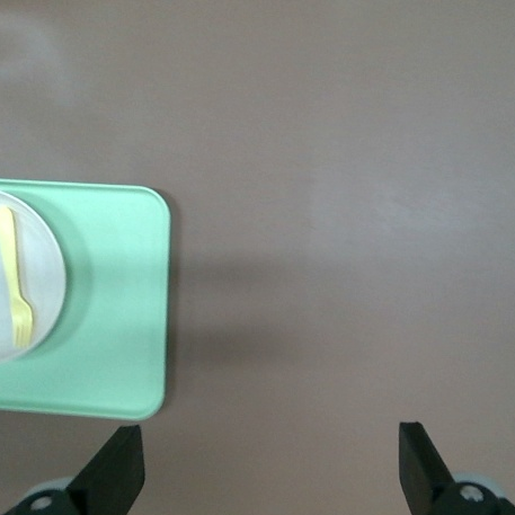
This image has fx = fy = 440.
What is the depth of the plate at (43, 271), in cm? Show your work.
Real size ≈ 19.5 cm
Opposite edges: (1, 192), (1, 361)
Size in pixels = 361 − 192 = 169 px
Distance = focal length × real size ÷ size in pixels = 440 × 19.5 ÷ 169 = 50.8 cm
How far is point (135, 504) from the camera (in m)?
0.517
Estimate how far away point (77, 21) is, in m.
0.481
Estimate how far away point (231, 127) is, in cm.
48.0
